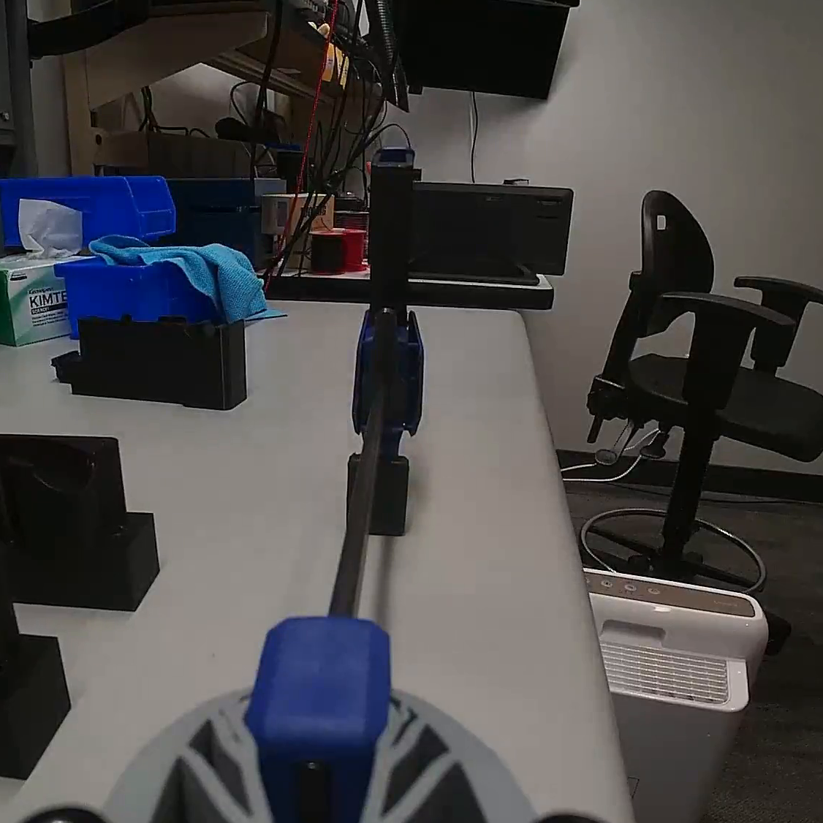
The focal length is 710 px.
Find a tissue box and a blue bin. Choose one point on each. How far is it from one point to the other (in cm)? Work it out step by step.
Tissue box: at (8, 302), depth: about 67.1 cm
Blue bin: at (106, 292), depth: about 67.5 cm
Difference across the image: about 9.8 cm
Depth difference = 67.5 - 67.1 = 0.4 cm
Total distance = sqrt(difference across the image^2 + depth difference^2) = sqrt(9.8^2 + 0.4^2) = 9.8 cm
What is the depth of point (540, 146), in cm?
225.7
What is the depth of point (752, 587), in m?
1.75
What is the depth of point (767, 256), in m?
2.24
